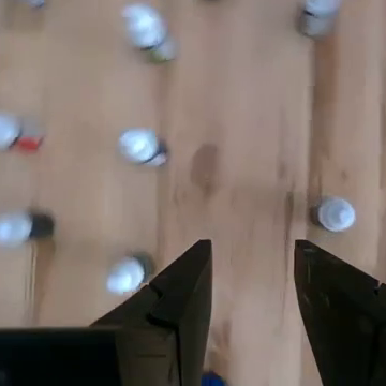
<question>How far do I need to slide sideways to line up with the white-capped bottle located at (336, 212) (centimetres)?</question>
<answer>About 4.7 cm right.</answer>
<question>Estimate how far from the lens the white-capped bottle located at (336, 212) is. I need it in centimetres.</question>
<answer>Somewhere near 17.6 cm.</answer>
